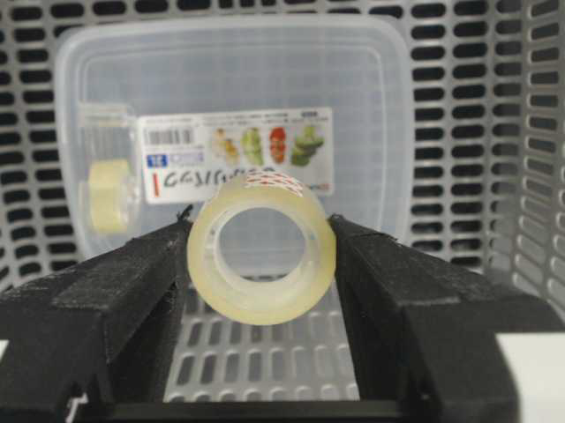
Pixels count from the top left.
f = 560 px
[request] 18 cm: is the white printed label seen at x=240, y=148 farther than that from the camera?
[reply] yes
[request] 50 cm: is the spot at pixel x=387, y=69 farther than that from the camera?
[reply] no
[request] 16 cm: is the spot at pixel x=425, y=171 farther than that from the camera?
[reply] yes
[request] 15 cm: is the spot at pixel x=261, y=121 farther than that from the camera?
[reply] yes
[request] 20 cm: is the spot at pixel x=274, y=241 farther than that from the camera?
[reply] yes
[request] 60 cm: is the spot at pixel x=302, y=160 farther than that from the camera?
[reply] no
